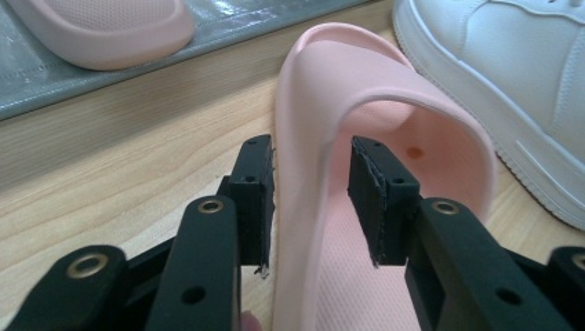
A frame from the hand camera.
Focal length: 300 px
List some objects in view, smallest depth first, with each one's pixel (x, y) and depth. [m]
- pink slipper: [337, 83]; 0.136 m
- pink slipper: [95, 35]; 0.163 m
- gray plastic mat: [32, 76]; 0.177 m
- white sneaker: [518, 66]; 0.204 m

